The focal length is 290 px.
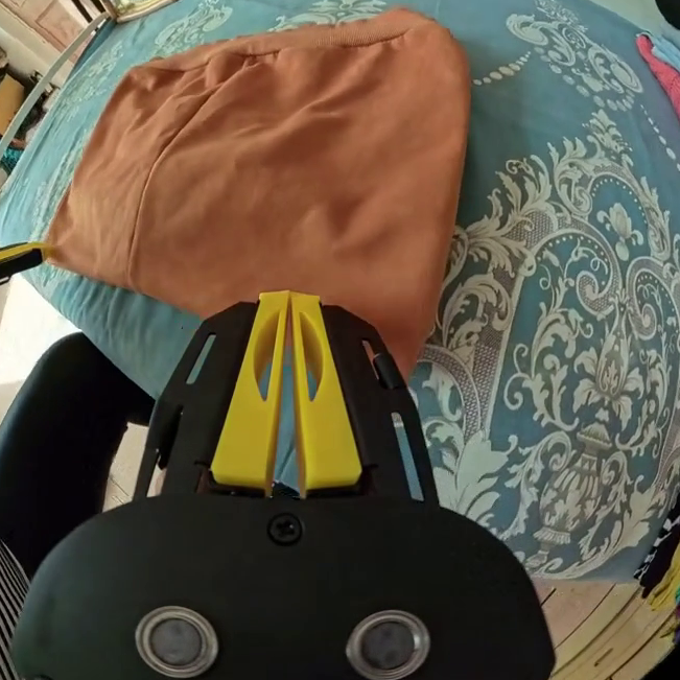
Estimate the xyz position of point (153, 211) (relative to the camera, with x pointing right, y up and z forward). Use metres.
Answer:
(-0.209, 0.143, 0.263)

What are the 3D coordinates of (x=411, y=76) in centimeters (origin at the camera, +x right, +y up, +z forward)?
(10.1, 30.3, 25.6)

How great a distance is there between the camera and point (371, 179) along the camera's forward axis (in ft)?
0.809

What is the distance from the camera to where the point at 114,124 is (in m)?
0.342

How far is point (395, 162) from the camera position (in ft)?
0.803

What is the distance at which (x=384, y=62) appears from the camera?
269mm

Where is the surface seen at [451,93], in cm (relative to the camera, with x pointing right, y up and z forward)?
(13.5, 25.5, 23.5)

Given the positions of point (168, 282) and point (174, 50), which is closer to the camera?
point (168, 282)

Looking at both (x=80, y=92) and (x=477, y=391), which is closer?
(x=477, y=391)

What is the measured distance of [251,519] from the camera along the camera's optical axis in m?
0.049

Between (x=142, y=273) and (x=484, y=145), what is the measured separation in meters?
0.429

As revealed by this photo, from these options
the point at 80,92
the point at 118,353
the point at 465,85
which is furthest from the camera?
the point at 80,92

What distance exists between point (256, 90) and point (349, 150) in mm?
195

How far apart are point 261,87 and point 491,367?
441 millimetres

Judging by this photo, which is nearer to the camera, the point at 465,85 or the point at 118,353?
the point at 465,85

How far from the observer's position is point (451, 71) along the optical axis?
0.233 metres

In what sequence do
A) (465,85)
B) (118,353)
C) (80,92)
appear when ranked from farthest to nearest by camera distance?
(80,92), (118,353), (465,85)

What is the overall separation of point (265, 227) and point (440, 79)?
26.5 centimetres

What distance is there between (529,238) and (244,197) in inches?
11.47

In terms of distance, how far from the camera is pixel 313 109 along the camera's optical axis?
26.3cm

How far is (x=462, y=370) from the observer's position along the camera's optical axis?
257mm

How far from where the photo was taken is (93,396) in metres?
0.343

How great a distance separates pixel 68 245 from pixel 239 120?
0.350m
